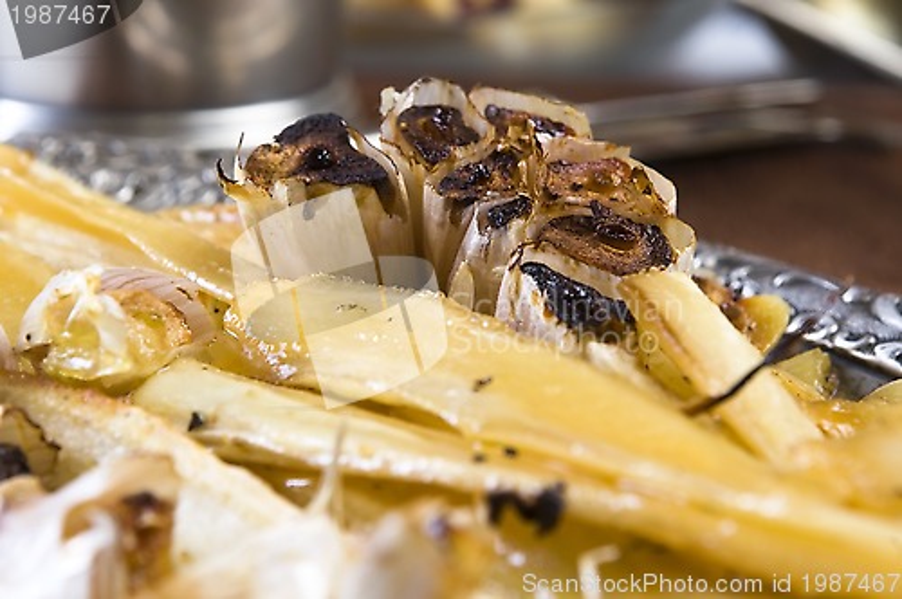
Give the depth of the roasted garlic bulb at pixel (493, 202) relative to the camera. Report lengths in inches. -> 8.2 inches
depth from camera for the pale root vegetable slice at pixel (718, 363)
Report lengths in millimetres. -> 183 millimetres
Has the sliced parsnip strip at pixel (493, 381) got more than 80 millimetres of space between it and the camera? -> yes
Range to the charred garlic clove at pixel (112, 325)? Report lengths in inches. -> 7.6 inches
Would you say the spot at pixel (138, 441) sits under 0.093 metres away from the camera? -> no
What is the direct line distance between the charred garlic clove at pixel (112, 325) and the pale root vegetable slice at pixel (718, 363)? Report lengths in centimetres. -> 6.6 centimetres
